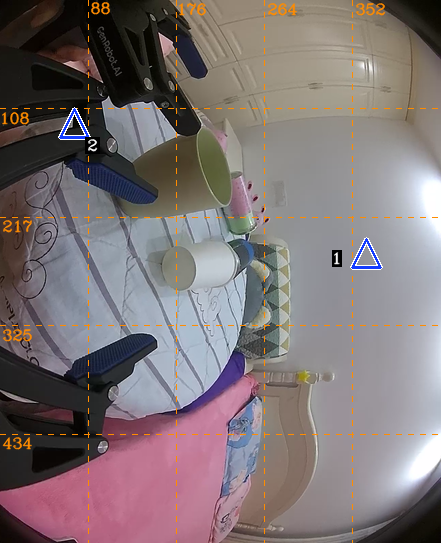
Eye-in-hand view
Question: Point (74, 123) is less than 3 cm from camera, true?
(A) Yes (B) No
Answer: B

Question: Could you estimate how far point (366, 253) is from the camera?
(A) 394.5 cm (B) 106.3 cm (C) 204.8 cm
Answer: B

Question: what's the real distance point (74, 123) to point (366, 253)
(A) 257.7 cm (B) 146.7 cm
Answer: B

